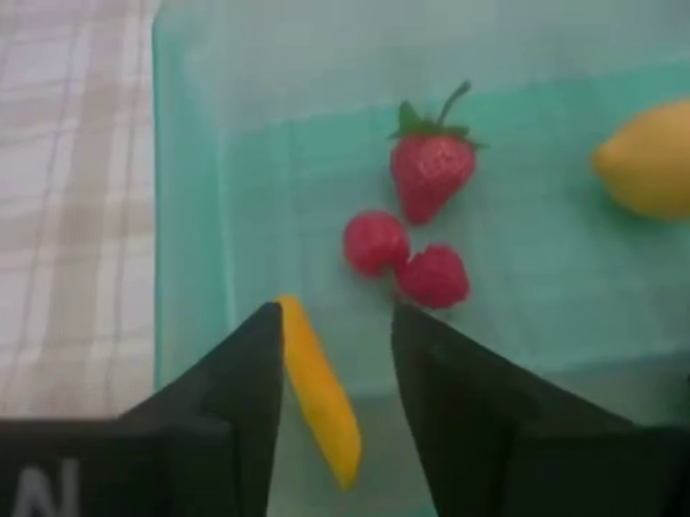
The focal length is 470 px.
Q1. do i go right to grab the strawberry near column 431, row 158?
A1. yes

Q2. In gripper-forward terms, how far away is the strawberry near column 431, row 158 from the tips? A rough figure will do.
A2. 8 cm

